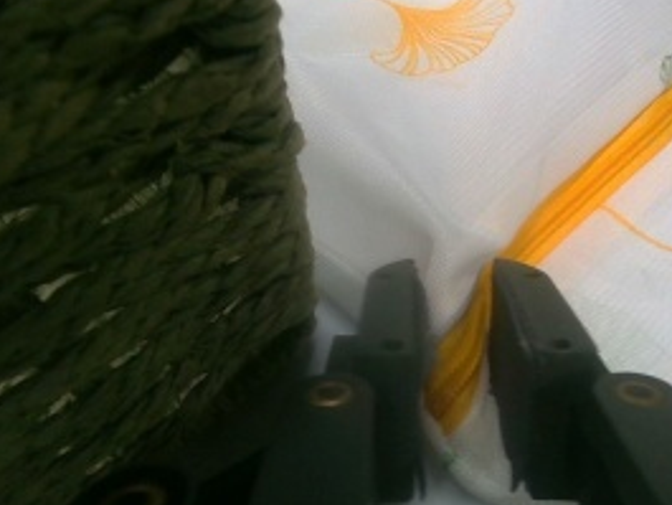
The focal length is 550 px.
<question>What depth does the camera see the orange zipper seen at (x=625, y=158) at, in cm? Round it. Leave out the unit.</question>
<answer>14</answer>
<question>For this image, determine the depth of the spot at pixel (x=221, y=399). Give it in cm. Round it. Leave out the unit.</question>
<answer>8</answer>
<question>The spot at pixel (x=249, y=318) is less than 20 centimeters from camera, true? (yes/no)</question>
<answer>yes</answer>
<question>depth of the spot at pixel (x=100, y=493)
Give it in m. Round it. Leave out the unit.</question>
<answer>0.06</answer>
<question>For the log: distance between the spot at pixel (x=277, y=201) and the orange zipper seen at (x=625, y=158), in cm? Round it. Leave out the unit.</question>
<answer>11</answer>
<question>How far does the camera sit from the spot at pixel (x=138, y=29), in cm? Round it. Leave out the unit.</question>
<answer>4</answer>
